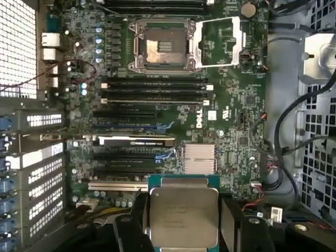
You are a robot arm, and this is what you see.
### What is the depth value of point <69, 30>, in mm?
348 mm

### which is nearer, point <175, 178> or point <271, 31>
Point <175, 178>

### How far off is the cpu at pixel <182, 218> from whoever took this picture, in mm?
155 mm

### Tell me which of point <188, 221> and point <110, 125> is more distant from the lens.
Point <110, 125>

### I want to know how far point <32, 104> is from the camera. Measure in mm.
301 mm

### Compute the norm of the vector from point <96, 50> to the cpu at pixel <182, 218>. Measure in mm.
270 mm

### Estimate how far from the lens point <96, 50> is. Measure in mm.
342 mm

